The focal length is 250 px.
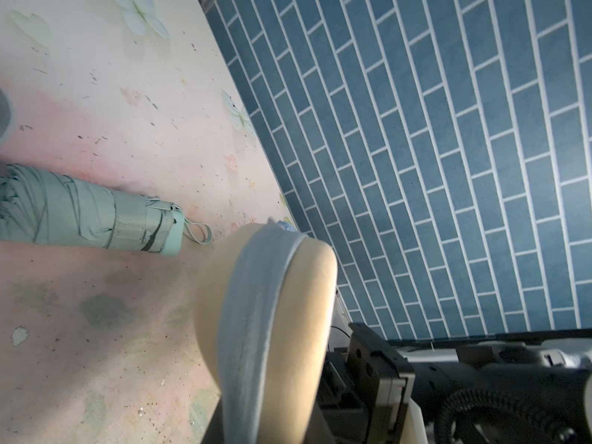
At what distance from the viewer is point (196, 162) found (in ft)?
1.288

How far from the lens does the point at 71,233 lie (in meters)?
0.193

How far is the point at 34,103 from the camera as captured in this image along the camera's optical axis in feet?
0.718

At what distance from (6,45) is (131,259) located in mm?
220

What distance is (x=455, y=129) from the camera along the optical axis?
56.2 centimetres

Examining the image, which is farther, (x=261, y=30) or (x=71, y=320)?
(x=261, y=30)

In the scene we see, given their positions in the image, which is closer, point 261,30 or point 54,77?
point 54,77

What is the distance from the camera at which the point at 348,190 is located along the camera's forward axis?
2.193 ft

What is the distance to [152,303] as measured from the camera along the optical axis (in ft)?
0.869

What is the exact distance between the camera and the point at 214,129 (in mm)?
462

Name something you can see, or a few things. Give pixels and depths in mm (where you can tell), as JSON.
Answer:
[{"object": "grey zip band", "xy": [255, 308]}, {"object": "mint umbrella", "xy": [87, 209], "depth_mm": 200}]

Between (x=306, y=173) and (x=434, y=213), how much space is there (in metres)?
0.317

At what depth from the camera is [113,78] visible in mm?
302

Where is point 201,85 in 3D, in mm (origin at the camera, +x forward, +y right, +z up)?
(466, -181, 239)

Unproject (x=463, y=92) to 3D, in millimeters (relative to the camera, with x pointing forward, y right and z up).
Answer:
(538, 314, 230)

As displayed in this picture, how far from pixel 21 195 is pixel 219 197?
267 millimetres

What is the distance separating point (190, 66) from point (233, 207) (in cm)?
25.5

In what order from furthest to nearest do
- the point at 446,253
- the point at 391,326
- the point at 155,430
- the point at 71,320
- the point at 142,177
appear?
the point at 391,326 > the point at 446,253 > the point at 142,177 > the point at 155,430 > the point at 71,320
